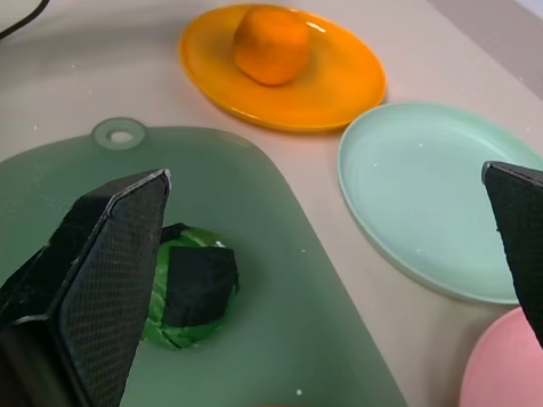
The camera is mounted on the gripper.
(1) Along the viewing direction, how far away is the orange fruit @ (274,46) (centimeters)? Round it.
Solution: 39 centimeters.
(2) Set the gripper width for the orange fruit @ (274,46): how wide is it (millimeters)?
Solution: 70 millimeters.
